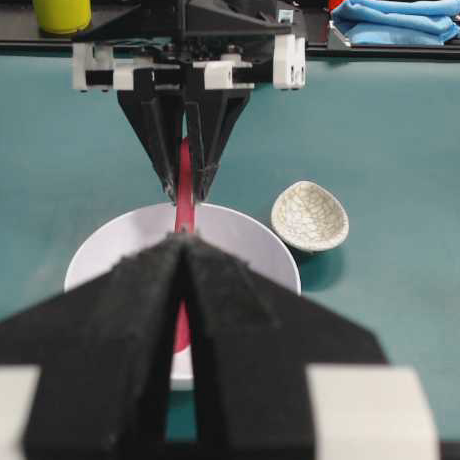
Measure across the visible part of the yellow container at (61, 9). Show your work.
Actual span ≈ 7.0 cm
Edge pixels: (36, 13), (90, 13)
Apparent span = 90 - 36 = 54 px
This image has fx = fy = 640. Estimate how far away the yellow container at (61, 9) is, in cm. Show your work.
Distance = focal length × actual span / apparent span = 640 × 7.0 / 54 = 83.0 cm
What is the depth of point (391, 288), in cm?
49.9
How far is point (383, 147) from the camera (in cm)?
64.4
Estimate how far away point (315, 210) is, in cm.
54.3
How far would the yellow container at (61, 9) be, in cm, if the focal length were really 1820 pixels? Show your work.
Distance = focal length × actual span / apparent span = 1820 × 7.0 / 54 = 235.9 cm
